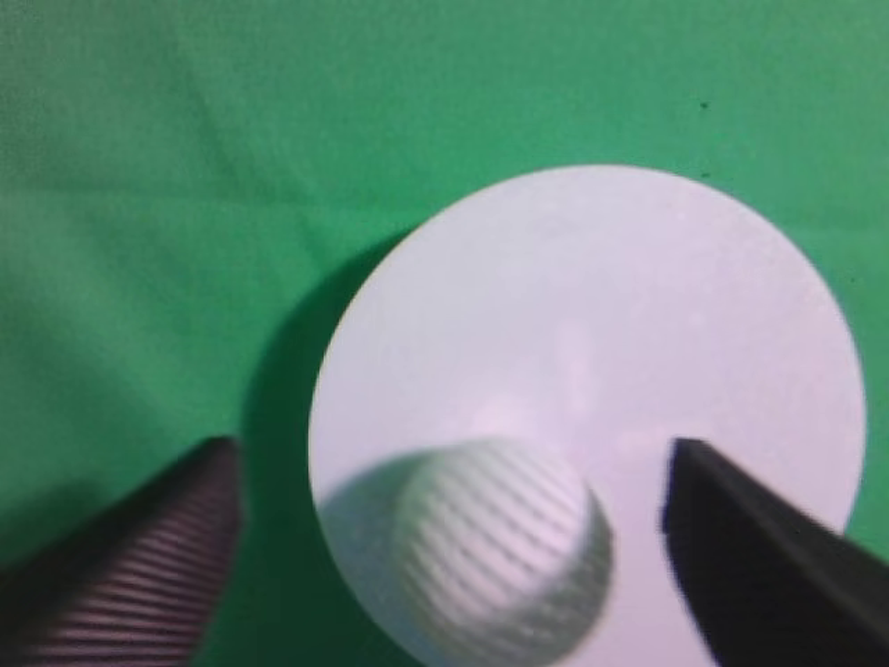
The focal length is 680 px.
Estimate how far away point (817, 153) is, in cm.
15.4
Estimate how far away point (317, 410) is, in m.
0.15
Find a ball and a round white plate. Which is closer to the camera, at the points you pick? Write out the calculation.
Ball: at (503, 549), depth ≈ 10.3 cm
Round white plate: at (653, 320), depth ≈ 15.1 cm
Compare the depths: 10.3 < 15.1
Closer to the camera: ball
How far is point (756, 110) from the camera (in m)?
0.15
